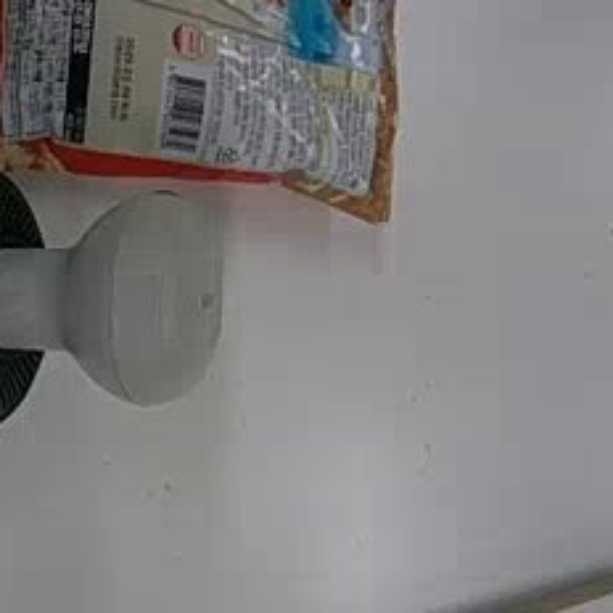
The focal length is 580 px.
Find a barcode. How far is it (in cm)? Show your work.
Location: (183, 107)
Opposite edges: (180, 151), (187, 77)
Apparent size = √((187 − 180)² + (151 − 77)²) = 74 px
Physical size ≈ 3.1 cm
Distance = focal length × physical size ÷ apparent size = 580 × 3.1 ÷ 74 = 24.3 cm
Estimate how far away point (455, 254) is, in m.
0.362
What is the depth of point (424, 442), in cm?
34.5
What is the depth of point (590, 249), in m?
0.413
